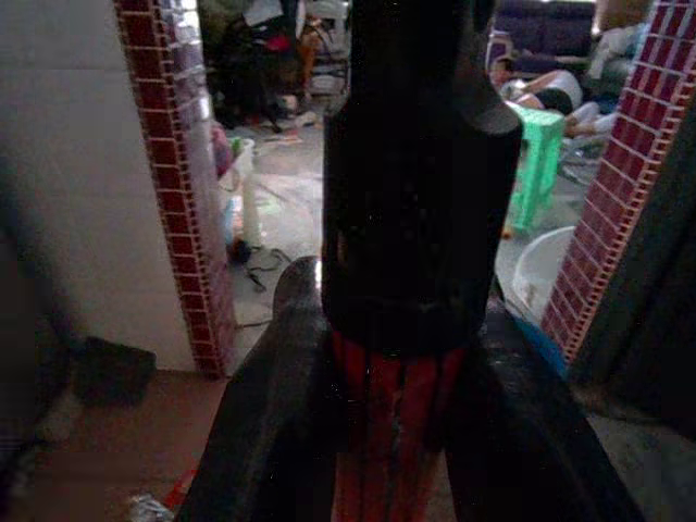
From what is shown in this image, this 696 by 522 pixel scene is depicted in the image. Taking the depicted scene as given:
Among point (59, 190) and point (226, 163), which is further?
point (226, 163)

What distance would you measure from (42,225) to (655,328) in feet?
4.249

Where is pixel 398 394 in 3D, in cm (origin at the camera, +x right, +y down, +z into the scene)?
(0.7, 1.9, 6.6)

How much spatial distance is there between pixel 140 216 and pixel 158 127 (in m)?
0.200

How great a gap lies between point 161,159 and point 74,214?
0.815 feet

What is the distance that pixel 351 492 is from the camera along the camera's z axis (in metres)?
0.085

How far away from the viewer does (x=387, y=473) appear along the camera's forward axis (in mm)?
78

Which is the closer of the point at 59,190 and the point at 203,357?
the point at 59,190

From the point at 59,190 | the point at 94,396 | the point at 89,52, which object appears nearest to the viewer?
the point at 89,52

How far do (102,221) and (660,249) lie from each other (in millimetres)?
1107

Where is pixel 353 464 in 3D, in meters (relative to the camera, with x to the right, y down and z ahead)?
(0.000, 0.036, 0.079)

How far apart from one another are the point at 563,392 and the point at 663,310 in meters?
1.064

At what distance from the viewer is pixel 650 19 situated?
0.821 m

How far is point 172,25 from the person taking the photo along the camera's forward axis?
0.704m

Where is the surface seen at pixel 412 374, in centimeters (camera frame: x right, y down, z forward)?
(0.9, 1.6, 6.4)

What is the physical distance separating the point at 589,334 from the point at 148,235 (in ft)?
3.235

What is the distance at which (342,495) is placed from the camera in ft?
0.287

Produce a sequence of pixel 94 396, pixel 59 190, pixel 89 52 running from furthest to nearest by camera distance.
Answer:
pixel 94 396 → pixel 59 190 → pixel 89 52

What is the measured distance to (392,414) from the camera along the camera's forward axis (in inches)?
2.68

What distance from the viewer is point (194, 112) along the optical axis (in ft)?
2.696

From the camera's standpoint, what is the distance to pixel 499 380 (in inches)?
2.38

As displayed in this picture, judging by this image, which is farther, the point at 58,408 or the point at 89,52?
the point at 58,408

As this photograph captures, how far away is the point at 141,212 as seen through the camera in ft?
2.818
